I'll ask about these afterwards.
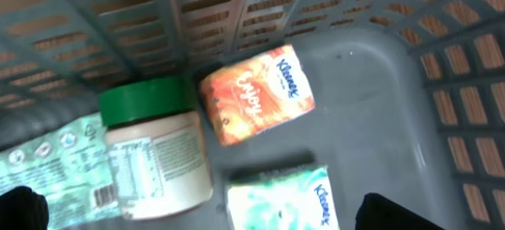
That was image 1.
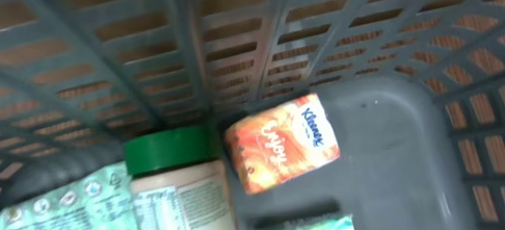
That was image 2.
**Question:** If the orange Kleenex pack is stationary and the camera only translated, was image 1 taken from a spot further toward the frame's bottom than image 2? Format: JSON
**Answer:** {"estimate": "yes"}

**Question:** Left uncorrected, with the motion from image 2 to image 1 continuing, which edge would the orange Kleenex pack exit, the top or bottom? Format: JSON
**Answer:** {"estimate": "top"}

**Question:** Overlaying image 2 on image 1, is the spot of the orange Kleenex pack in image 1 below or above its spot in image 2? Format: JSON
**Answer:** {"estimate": "above"}

